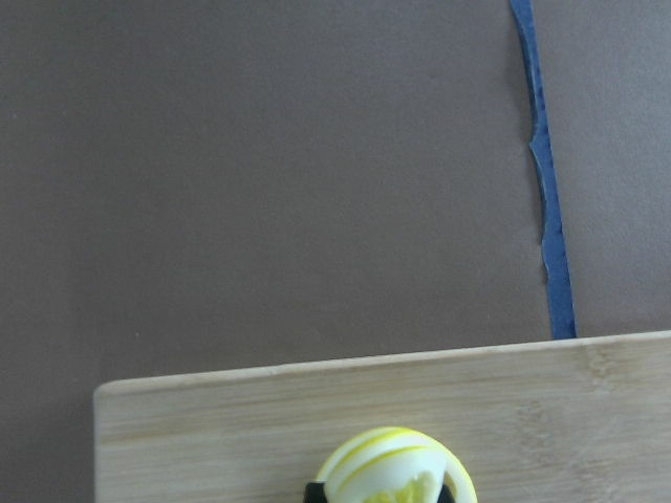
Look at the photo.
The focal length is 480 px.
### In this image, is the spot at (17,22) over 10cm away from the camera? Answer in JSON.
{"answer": true}

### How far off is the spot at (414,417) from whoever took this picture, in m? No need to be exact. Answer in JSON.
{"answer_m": 0.17}

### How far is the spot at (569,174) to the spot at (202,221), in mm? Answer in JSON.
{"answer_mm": 158}

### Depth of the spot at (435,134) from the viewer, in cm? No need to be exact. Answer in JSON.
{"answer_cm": 21}

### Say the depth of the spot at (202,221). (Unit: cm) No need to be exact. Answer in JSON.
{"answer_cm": 20}

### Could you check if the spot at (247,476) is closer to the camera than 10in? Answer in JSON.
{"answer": true}

